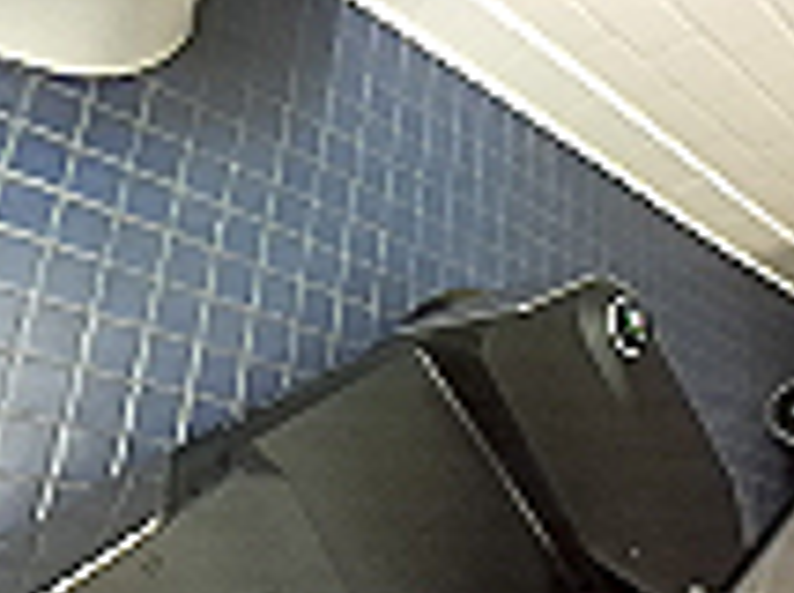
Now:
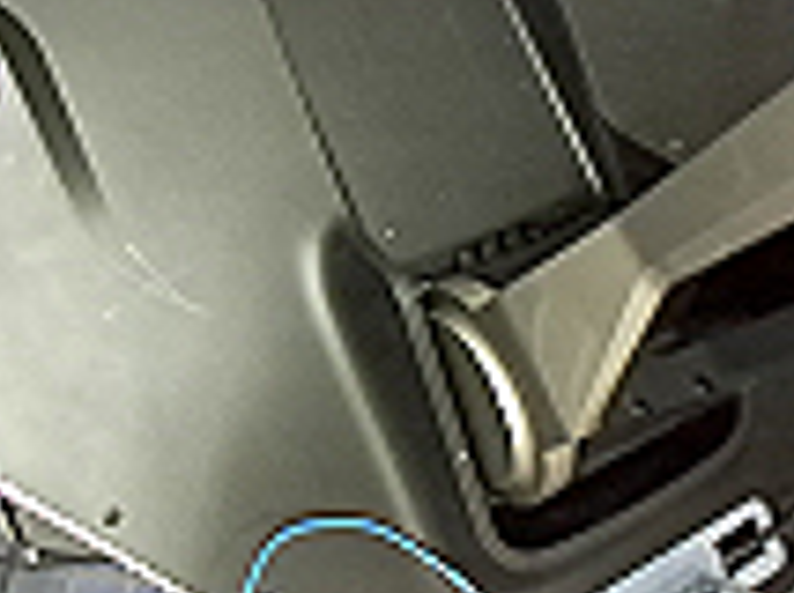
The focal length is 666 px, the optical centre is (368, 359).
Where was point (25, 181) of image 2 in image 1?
out of view
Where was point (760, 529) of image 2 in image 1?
out of view
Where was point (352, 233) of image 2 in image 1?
out of view
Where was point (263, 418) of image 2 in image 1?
out of view
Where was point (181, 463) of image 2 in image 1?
out of view
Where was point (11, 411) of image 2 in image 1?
out of view
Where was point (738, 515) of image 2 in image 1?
out of view
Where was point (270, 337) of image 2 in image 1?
out of view
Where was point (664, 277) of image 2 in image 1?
out of view
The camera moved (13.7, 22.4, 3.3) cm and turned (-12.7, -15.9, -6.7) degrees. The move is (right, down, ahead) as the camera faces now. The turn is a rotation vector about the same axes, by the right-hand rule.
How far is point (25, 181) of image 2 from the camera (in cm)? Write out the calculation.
In image 1: out of view, so can't triangulate
Depth ≈ 33.5 cm
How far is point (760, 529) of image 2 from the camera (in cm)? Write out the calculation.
In image 1: out of view, so can't triangulate
Depth ≈ 45.6 cm
